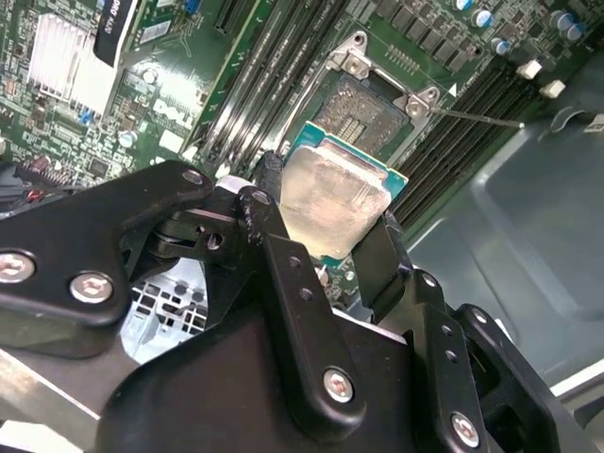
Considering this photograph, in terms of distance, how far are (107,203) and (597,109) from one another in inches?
9.45

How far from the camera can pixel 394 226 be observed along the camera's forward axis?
14.5cm

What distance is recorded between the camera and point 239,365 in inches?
2.54

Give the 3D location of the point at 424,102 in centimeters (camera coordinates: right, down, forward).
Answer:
(7.5, -7.4, 22.6)

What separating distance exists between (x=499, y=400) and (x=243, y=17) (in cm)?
20.8

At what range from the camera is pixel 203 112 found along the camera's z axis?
0.203 m

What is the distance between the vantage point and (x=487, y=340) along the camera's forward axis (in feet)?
0.336

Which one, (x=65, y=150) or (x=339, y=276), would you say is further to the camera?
(x=339, y=276)

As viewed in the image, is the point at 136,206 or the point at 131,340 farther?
the point at 131,340

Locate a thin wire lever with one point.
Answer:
(477,117)

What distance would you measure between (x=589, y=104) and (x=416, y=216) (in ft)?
0.389

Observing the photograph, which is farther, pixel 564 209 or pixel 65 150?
pixel 65 150

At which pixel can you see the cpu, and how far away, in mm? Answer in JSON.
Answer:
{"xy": [332, 202], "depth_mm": 142}

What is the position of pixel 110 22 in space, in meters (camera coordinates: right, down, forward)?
(-0.074, -0.079, 0.144)

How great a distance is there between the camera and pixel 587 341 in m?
0.147

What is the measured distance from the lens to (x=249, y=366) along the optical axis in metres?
0.065

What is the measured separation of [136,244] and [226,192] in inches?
1.44

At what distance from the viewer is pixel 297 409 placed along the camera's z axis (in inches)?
2.35

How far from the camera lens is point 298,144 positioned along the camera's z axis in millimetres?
132
